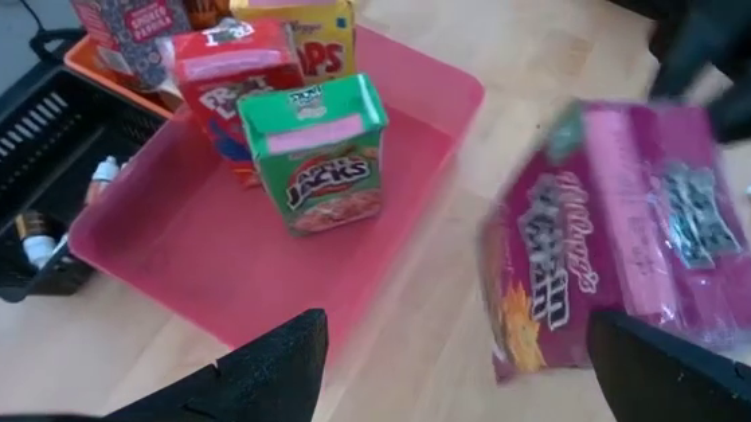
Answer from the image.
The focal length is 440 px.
<question>Going by the picture, should the black basket at x=59, y=122 be shifted right or left to make it more off-centre?</question>
<answer>left</answer>
<question>Which side edge of the image, right or left, would the pink plastic tray at x=186, y=234 reach first if pushed sideways along the shortest route out?</question>
<answer>left</answer>
